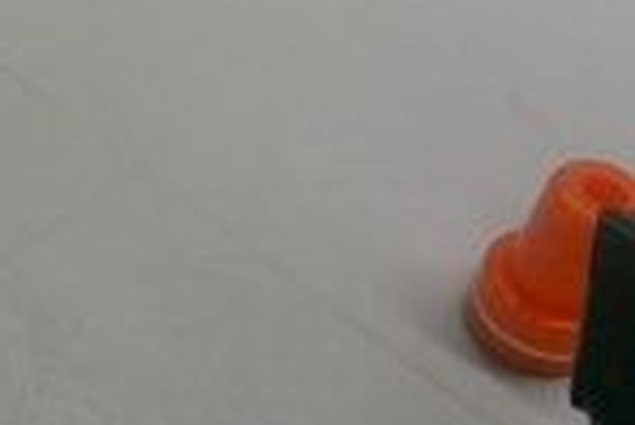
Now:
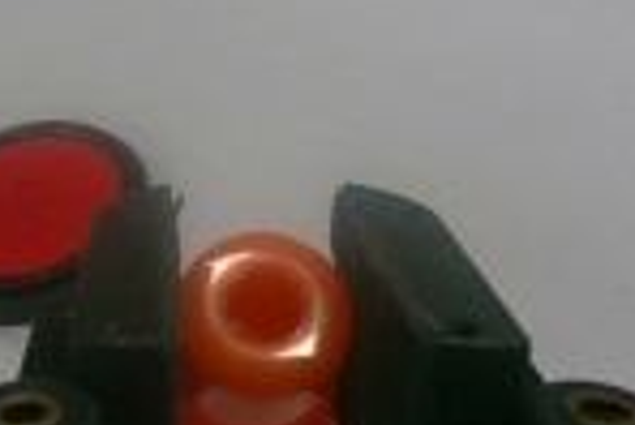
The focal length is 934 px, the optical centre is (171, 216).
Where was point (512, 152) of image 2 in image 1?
out of view
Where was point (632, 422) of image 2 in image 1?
on the gripper
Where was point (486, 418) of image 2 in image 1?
on the gripper
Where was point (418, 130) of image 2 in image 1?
out of view
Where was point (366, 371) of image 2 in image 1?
on the gripper
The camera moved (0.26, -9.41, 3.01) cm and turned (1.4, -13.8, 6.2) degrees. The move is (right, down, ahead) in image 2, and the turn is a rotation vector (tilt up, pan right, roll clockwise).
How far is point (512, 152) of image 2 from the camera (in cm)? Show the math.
Same point in image 1: out of view, so can't triangulate
Estimated depth ~ 25.7 cm
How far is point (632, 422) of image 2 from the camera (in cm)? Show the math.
Same point in image 1: it moves with the camera, so can't triangulate
Estimated depth ~ 6.9 cm
